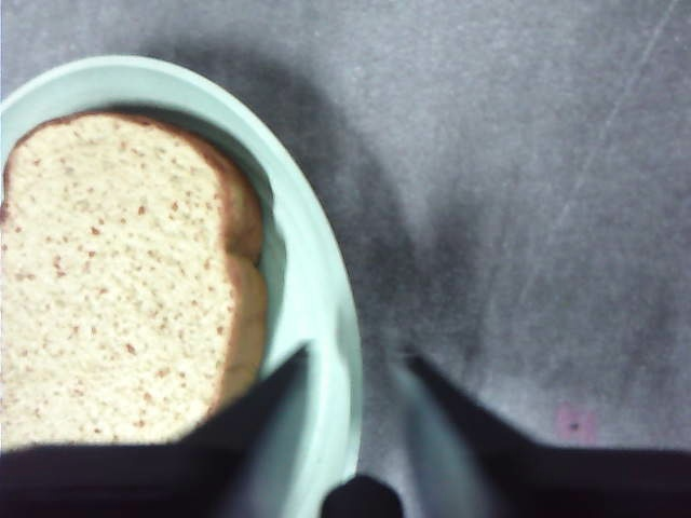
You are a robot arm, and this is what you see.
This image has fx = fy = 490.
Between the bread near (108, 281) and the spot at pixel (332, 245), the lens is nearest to the spot at pixel (332, 245).
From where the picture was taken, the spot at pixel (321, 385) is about 15.1 cm away.
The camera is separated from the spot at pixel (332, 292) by 14.5 cm.
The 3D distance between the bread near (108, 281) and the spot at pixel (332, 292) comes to 7.6 cm.
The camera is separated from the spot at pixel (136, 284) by 15.7 cm.
